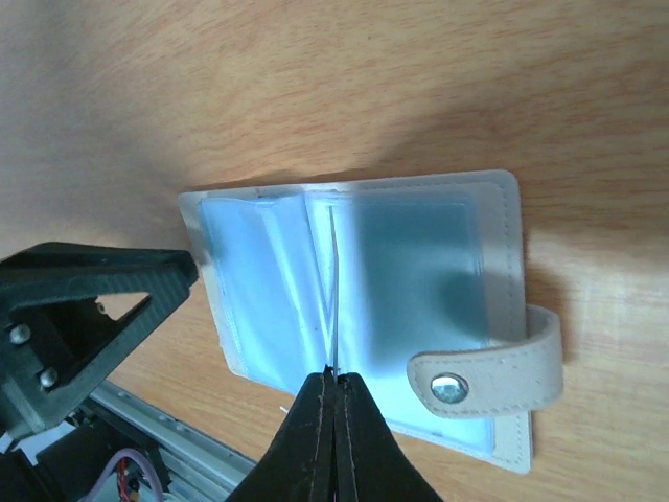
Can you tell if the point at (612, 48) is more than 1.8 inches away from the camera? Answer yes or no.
Yes
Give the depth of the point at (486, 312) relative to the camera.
About 4.9 inches
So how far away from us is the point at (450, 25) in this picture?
About 4.1 inches
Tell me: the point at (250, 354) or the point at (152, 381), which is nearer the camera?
The point at (250, 354)
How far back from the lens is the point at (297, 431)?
About 2.6 inches
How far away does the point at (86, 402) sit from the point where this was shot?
About 18.0 inches
